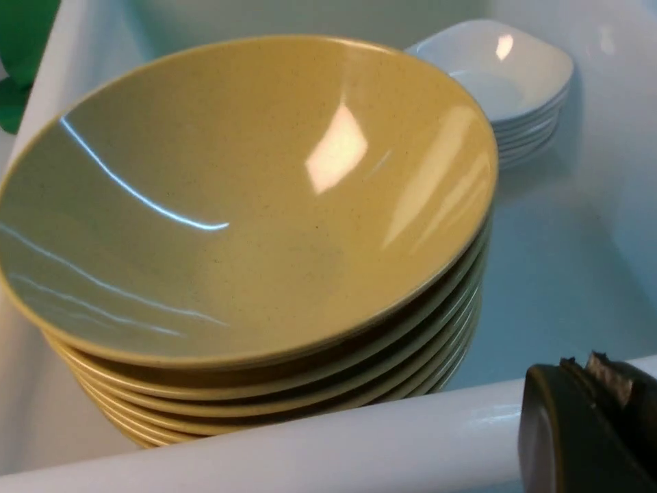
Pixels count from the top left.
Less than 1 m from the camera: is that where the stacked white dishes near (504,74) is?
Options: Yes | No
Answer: Yes
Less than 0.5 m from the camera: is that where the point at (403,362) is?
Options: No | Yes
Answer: Yes
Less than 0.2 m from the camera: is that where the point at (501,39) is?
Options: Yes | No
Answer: No
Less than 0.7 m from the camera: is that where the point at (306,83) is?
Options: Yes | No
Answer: Yes
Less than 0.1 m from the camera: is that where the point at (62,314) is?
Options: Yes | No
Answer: No
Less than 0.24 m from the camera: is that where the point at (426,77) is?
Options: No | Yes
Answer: No
